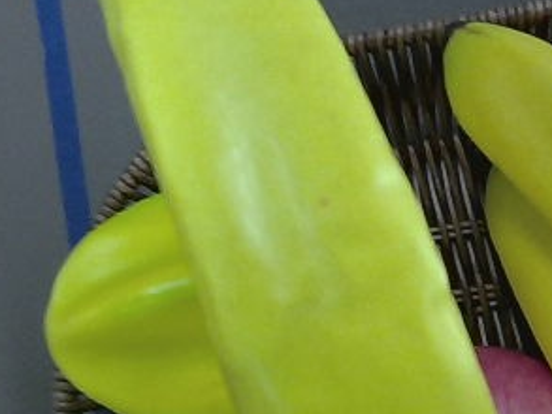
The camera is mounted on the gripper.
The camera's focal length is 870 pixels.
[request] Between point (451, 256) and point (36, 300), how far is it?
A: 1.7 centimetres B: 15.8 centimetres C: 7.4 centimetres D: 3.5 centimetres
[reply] B
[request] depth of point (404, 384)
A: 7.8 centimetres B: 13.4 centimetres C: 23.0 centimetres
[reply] B
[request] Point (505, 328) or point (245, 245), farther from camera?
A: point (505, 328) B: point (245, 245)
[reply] A
